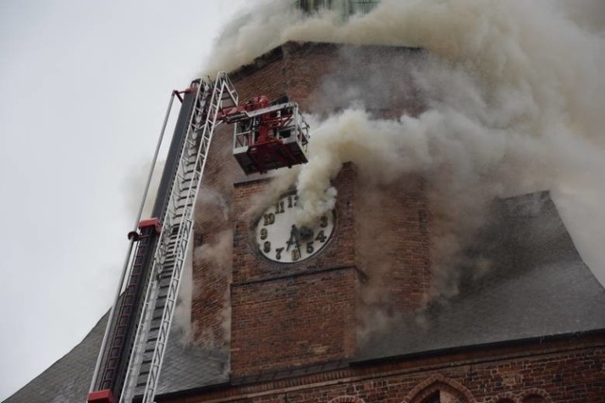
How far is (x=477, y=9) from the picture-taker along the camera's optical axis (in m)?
42.2

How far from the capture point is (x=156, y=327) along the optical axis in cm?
3531

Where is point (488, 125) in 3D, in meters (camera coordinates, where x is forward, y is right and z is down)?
(40.28, 4.04, -1.65)

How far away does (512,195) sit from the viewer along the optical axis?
1556 inches

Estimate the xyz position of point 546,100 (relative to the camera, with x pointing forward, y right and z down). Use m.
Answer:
(41.62, 5.50, -2.27)

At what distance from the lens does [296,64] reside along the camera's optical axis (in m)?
40.6

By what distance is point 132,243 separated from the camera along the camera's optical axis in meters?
36.0

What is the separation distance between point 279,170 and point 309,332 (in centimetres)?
432

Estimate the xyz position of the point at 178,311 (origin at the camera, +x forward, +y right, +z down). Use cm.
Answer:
(4000, -269, 239)

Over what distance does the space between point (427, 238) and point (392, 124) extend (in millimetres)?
2739

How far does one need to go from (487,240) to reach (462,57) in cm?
480

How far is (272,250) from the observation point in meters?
38.2

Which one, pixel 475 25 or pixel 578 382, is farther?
pixel 475 25

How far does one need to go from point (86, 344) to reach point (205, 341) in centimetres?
392

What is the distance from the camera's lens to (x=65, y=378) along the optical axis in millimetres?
39906

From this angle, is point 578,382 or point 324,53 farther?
point 324,53

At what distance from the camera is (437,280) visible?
3772cm

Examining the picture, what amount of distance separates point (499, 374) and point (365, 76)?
8.44 meters

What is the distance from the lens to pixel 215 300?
39.0 m

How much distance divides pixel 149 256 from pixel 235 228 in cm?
350
